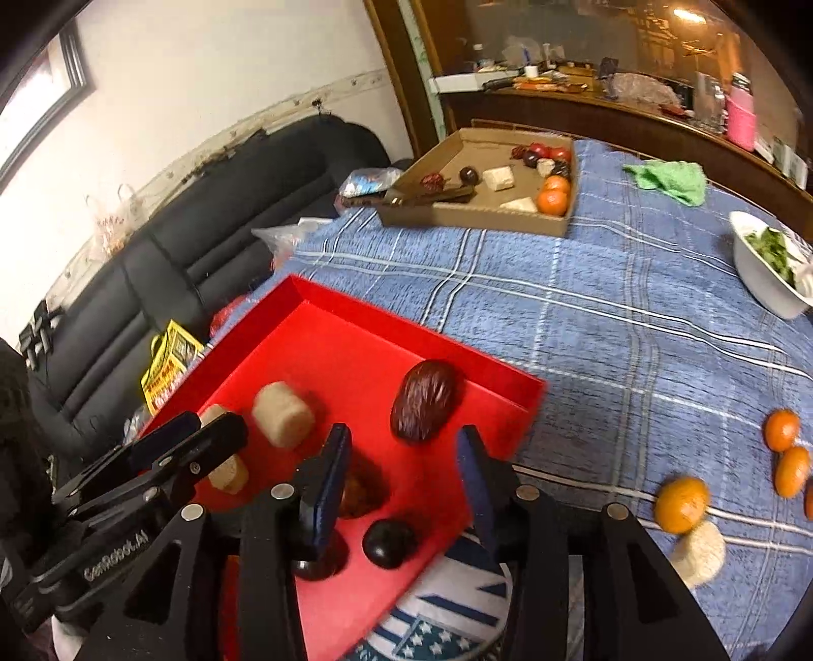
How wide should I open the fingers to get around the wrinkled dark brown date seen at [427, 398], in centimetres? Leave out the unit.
3.2
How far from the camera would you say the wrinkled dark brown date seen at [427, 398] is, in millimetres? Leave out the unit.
167
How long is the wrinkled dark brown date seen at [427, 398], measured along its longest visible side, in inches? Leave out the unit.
2.0
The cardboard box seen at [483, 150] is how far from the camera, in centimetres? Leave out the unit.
44.4
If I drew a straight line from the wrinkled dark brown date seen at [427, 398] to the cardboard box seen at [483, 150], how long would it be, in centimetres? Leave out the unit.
48.0
